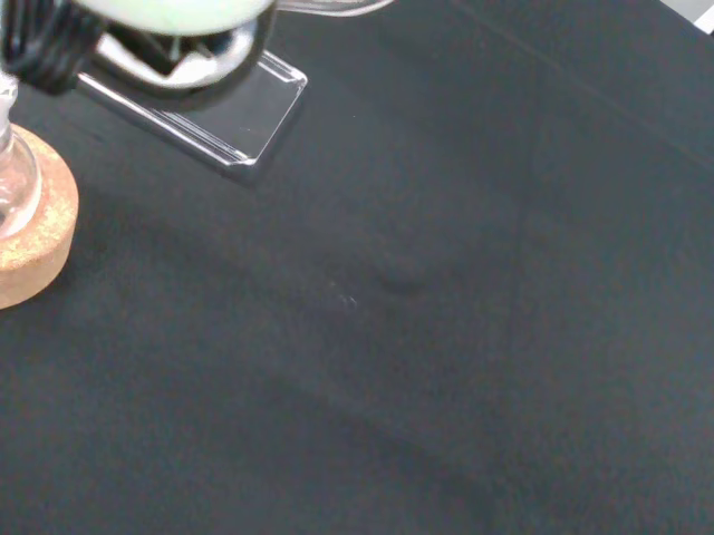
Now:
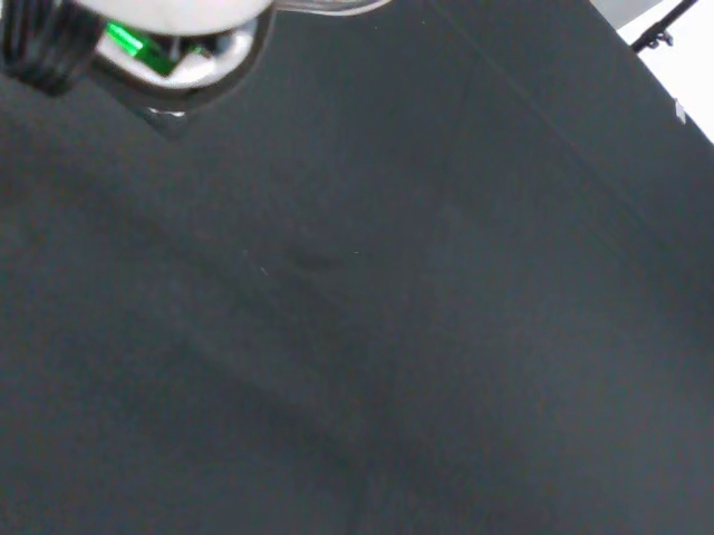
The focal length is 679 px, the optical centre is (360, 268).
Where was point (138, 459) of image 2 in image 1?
[251, 499]
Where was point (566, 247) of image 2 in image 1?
[678, 238]
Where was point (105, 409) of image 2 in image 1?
[213, 452]
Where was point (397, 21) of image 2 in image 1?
[456, 43]
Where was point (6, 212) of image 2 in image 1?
[101, 275]
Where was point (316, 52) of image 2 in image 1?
[377, 86]
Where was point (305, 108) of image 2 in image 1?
[373, 139]
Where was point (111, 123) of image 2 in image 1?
[188, 181]
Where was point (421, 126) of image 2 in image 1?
[495, 138]
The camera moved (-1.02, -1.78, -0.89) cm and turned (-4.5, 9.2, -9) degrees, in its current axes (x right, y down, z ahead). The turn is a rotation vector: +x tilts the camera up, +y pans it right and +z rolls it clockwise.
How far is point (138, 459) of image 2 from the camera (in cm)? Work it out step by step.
Same point in image 1: (251, 499)
Lens distortion: small
With the camera's turn undone = (251, 499) rotated by (4.5, -9.2, 9) degrees = (107, 421)
Parallax in y = 421 − 459 = -38 px
Pixels from centre = 421 − 268 = 153 px
Depth = (focal length × move down − pixels from centre × move ahead) ÷ parallax = (679 × (-1.78) − 153 × (-0.89)) ÷ (-38) = (-1208.62 − (-136.17)) ÷ (-38) = -1072.45 ÷ (-38) = 28.2 cm
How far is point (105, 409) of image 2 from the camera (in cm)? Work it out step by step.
Same point in image 1: (213, 452)
Lens distortion: small
With the camera's turn undone = (213, 452) rotated by (4.5, -9.2, 9) degrees = (73, 369)
Parallax in y = 369 − 409 = -40 px
Pixels from centre = 369 − 268 = 101 px
Depth = (focal length × move down − pixels from centre × move ahead) ÷ parallax = (679 × (-1.78) − 101 × (-0.89)) ÷ (-40) = (-1208.62 − (-89.89)) ÷ (-40) = -1118.73 ÷ (-40) = 28.0 cm
